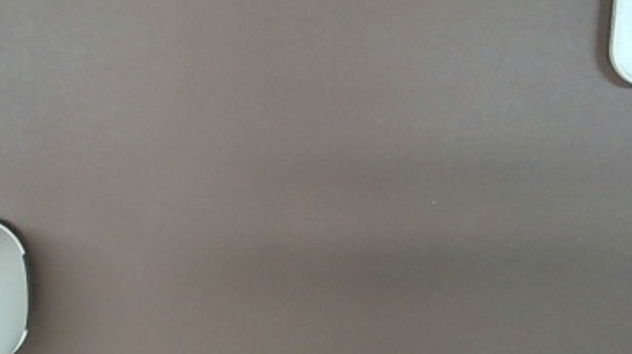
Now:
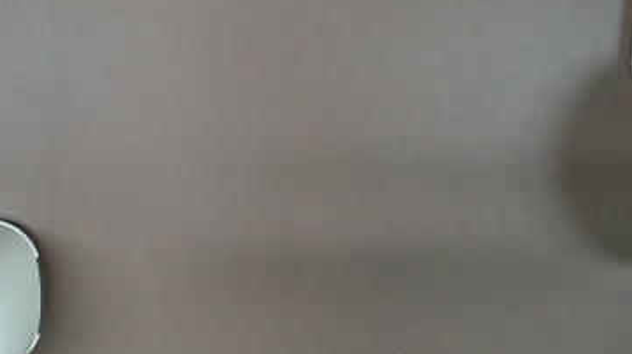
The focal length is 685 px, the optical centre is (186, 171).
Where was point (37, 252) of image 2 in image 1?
[24, 250]
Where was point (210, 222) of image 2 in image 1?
[194, 217]
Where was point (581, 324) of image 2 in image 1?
[565, 312]
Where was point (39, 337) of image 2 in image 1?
[27, 334]
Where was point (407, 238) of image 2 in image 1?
[390, 229]
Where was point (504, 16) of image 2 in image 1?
[482, 7]
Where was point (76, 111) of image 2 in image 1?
[60, 109]
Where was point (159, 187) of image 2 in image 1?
[143, 183]
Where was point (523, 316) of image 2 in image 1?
[507, 304]
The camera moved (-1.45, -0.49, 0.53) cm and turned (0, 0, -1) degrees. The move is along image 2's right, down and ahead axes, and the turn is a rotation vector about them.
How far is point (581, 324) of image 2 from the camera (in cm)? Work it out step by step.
In image 1: (565, 312)
Lens distortion: small
Without the rotation = (565, 312) rotated by (0, 0, 1) degrees = (562, 319)
Parallax in x = 562 - 581 = -19 px
Pixels from centre = 562 - 186 = 376 px
Depth = (focal length * move right - pixels from centre * move ahead) / parallax = (685 * (-1.45) - 376 * 0.53) / (-19) = (-993.25 - 199.28) / (-19) = -1192.53 / (-19) = 62.8 cm
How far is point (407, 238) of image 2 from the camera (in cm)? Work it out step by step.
In image 1: (390, 229)
Lens distortion: small
Without the rotation = (390, 229) rotated by (0, 0, 1) degrees = (389, 233)
Parallax in x = 389 - 407 = -18 px
Pixels from centre = 389 - 186 = 203 px
Depth = (focal length * move right - pixels from centre * move ahead) / parallax = (685 * (-1.45) - 203 * 0.53) / (-18) = (-993.25 - 107.59) / (-18) = -1100.84 / (-18) = 61.2 cm
